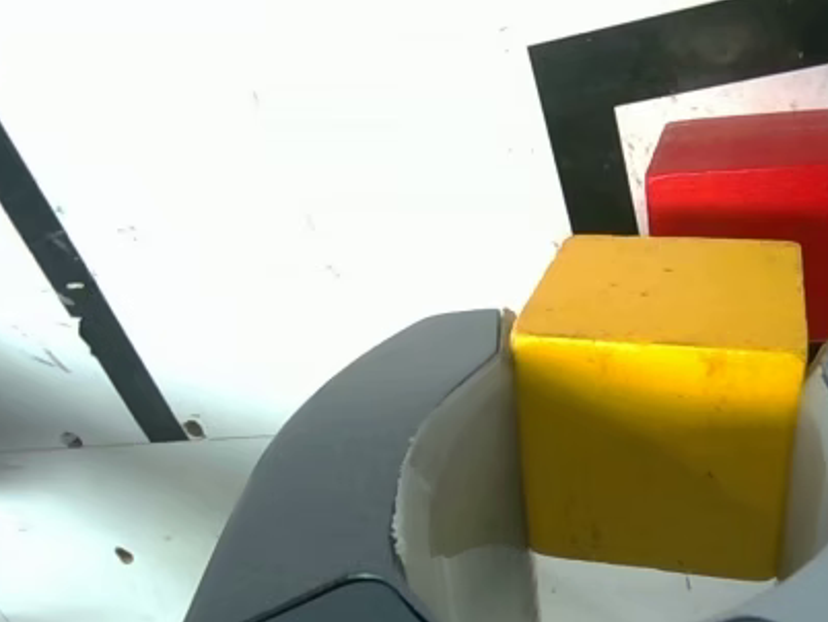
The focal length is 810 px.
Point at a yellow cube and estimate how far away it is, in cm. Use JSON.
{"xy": [660, 349], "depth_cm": 10.3}
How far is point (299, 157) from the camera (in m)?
0.23
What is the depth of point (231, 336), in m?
0.28
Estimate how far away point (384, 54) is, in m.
0.21
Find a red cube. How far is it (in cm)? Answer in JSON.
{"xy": [765, 178], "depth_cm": 15.8}
